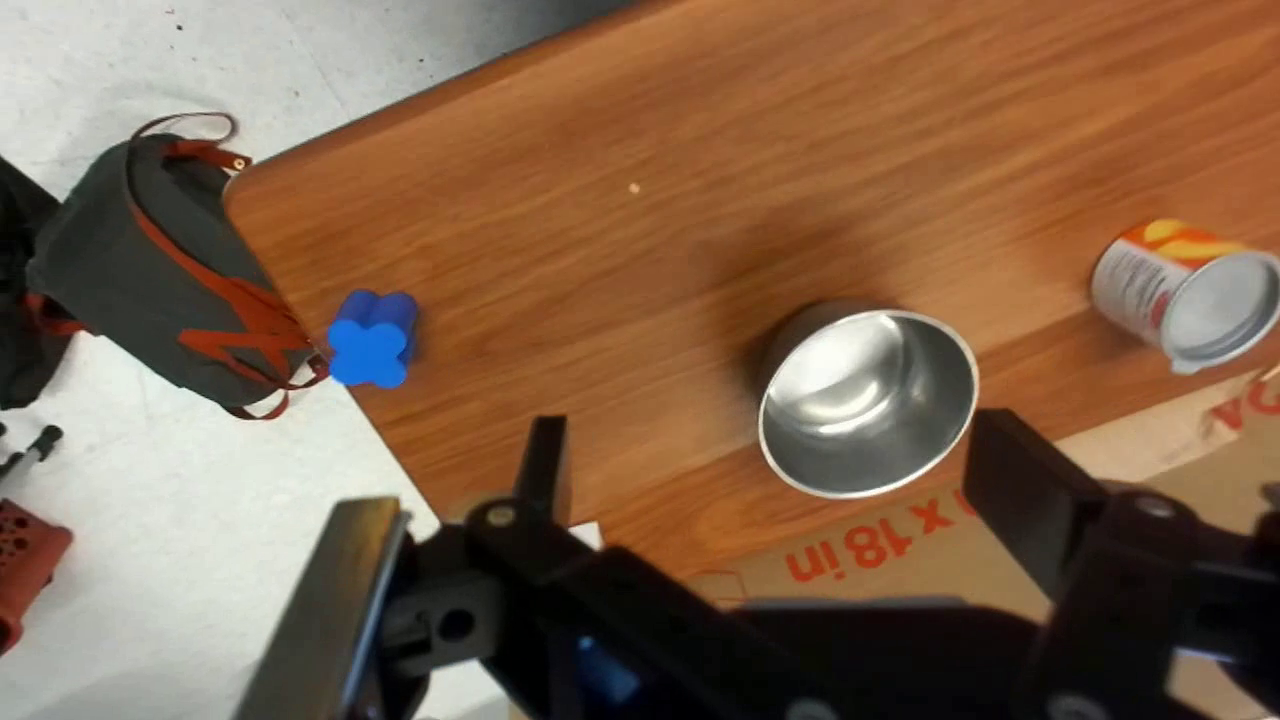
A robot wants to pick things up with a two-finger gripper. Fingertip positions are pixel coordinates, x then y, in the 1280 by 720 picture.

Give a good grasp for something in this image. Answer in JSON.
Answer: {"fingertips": [[321, 322], [439, 333]]}

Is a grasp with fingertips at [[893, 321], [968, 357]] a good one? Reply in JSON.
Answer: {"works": false, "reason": "slips"}

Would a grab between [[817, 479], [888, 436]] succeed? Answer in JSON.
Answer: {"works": false, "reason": "finger_hits_object"}

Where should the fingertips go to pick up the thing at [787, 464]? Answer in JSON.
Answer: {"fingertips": [[884, 350], [979, 328]]}

